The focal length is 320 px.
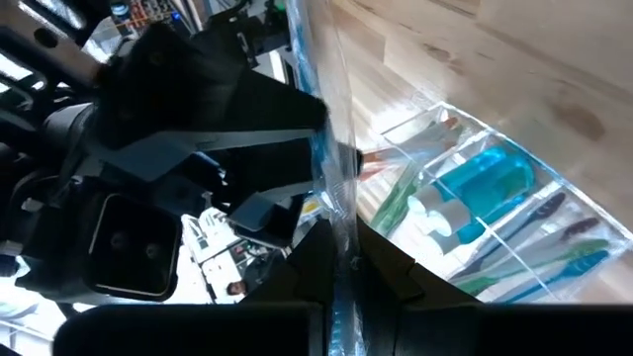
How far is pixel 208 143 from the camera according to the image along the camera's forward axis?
0.12 m

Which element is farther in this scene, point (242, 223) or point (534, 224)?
point (534, 224)

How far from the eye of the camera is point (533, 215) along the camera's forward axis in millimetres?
238

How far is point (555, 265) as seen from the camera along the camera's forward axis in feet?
0.74

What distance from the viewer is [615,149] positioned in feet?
0.68

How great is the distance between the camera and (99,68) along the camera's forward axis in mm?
119

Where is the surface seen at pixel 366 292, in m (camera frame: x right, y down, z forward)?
(0.012, 0.028, 0.079)

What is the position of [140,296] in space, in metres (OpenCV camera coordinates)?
(-0.078, 0.051, 0.139)

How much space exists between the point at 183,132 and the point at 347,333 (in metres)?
0.09

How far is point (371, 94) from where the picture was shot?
440 millimetres

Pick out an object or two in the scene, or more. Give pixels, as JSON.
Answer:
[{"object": "wrapper", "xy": [336, 188]}]

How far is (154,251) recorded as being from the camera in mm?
150

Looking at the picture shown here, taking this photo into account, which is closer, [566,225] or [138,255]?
[138,255]

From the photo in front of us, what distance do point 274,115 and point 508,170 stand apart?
0.722 ft

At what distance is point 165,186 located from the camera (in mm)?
158

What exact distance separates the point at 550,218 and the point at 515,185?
3.3cm

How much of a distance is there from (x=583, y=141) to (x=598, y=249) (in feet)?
0.25

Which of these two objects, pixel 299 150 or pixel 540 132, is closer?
pixel 299 150
